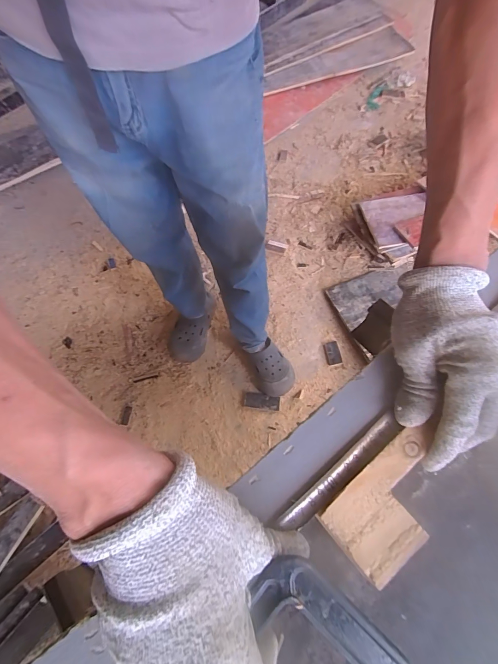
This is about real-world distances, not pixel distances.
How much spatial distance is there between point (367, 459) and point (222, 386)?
0.904 meters

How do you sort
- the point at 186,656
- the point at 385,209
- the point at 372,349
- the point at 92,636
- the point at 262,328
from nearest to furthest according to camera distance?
1. the point at 186,656
2. the point at 92,636
3. the point at 372,349
4. the point at 262,328
5. the point at 385,209

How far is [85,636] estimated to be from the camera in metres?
0.227

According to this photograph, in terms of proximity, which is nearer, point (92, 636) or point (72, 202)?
point (92, 636)

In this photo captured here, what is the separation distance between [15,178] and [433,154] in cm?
194.0

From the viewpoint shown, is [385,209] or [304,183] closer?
[385,209]

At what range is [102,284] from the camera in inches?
52.76

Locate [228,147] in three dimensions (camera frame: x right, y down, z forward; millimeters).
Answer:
(-31, -282, 504)

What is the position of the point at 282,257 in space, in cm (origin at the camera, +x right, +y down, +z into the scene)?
(14.1, -30.8, 136.7)

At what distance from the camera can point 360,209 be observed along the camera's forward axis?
136.3 cm

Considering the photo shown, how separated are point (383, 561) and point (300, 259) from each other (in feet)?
4.059

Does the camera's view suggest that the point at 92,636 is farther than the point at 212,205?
No

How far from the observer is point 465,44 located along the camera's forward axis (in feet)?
0.780

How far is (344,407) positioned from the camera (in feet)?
0.947

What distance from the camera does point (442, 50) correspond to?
25.7 cm

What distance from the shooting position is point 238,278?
77.9 centimetres

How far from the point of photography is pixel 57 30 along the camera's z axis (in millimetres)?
341

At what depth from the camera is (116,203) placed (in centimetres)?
65.0

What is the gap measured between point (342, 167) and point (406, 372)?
63.52 inches

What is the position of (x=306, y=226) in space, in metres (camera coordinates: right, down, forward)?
(0.251, -0.462, 1.439)

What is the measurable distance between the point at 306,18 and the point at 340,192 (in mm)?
1260

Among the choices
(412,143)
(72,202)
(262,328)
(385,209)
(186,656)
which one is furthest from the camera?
(412,143)

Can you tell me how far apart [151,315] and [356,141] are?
53.58 inches
